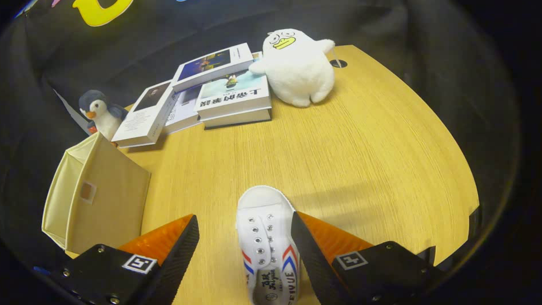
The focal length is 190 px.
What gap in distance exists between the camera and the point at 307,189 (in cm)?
30.2

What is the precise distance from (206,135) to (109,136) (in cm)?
38.1

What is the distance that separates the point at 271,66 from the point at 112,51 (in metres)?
0.764

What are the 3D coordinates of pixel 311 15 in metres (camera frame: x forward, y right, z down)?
(0.512, 0.179, -0.582)

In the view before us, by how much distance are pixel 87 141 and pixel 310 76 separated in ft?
1.649

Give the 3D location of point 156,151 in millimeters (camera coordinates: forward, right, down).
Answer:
(434, -301, -1)

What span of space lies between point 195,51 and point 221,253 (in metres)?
0.792

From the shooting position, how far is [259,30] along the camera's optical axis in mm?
580

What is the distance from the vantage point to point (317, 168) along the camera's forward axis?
319 millimetres

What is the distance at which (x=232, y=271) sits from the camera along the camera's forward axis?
0.239 m

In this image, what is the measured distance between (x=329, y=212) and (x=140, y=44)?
3.002 feet

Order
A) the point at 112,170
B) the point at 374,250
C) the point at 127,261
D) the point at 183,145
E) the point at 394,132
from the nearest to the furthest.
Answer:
the point at 127,261 → the point at 374,250 → the point at 112,170 → the point at 394,132 → the point at 183,145

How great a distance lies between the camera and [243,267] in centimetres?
24.2

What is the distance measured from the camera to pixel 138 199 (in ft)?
1.053

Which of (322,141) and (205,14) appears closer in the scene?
(322,141)

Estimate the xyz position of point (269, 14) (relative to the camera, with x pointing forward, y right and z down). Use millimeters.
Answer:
(517, 20, -582)

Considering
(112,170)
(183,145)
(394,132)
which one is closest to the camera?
(112,170)

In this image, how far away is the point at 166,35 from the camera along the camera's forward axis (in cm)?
52.4

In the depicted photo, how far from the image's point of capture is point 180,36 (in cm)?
54.5

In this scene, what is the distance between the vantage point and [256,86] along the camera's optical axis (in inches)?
15.10

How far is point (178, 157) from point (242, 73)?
0.950ft

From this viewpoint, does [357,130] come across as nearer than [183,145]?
Yes

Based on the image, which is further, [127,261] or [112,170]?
[112,170]
